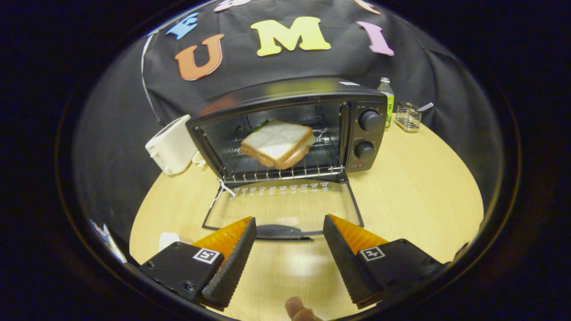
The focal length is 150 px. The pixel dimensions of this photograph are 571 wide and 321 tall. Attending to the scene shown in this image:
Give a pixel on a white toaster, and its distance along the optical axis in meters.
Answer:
[171, 145], 0.339 meters

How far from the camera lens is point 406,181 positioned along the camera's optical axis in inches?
9.47

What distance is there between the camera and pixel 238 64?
48.2 cm

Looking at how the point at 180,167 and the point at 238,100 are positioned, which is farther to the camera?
the point at 180,167

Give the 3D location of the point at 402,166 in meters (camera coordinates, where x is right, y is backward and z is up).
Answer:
(0.273, -0.274, 0.001)

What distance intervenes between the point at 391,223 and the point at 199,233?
347mm

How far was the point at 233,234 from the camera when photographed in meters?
0.104

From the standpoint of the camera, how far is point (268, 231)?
20.4 centimetres

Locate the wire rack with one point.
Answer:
(289, 174)

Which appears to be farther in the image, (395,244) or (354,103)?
(354,103)

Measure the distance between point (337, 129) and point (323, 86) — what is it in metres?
0.088

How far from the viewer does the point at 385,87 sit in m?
0.289

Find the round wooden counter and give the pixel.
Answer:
(415, 191)

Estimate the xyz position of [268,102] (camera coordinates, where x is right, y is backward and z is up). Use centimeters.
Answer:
(-2.6, -16.8, 9.4)

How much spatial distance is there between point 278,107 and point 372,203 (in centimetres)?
23.9

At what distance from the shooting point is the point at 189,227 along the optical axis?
22.2 cm

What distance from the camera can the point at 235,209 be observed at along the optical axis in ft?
0.853

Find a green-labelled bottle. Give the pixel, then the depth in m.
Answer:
(387, 101), 0.153 m

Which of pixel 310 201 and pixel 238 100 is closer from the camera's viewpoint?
pixel 238 100

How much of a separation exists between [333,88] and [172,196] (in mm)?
468

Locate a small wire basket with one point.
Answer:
(408,117)

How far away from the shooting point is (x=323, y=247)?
18.1 cm

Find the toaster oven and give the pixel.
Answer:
(294, 129)
